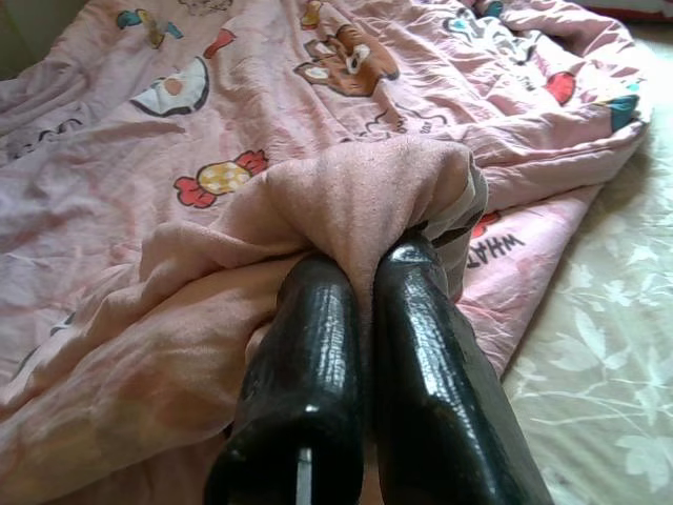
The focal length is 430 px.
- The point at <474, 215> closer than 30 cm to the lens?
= Yes
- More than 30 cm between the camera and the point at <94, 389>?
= No
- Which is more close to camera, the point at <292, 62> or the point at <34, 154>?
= point at <34, 154>
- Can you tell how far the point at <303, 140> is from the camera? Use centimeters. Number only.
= 53.7
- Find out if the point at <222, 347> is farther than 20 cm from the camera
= No
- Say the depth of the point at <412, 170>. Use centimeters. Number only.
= 8.9
